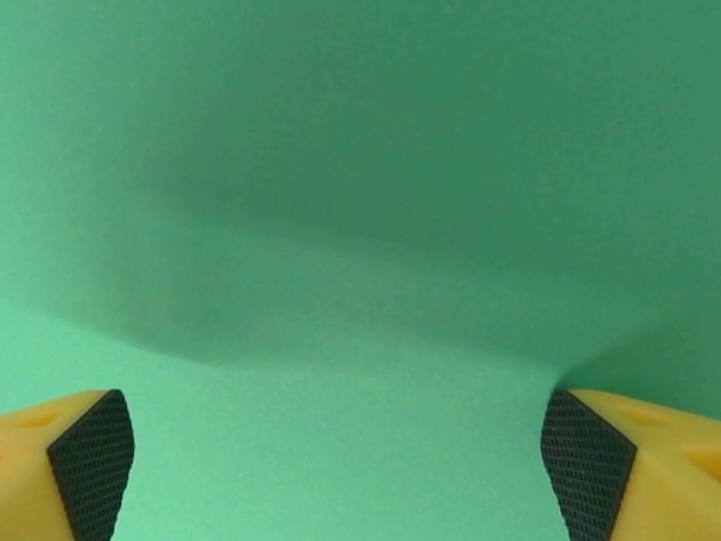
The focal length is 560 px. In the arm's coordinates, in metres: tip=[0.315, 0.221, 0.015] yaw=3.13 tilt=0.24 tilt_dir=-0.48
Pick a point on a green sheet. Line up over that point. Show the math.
Green sheet: at (325, 163)
Where the gripper would land: (345, 393)
Gap right in the picture ~ -0.002 m
Gap up in the picture ~ 0.043 m
Picture right, in the arm's axes = (cos(yaw), sin(yaw)) = (cos(3.13), sin(3.13)) = (-1.000, 0.012)
Picture up, in the arm's axes = (-sin(yaw), cos(yaw)) = (-0.012, -1.000)
Move = gap right * picture right + gap up * picture up = -0.002 * (-1.000, 0.012) + 0.043 * (-0.012, -1.000) = (0.001, -0.043) m
Goal = tip + move = (0.315, 0.221) + (0.001, -0.043) = (0.316, 0.178) m
Distance to move = sqrt(0.001**2 + (-0.043)**2) = 0.043 m
Lined up before moving (within 0.02 m)? 0.043 >= 0.02, so no
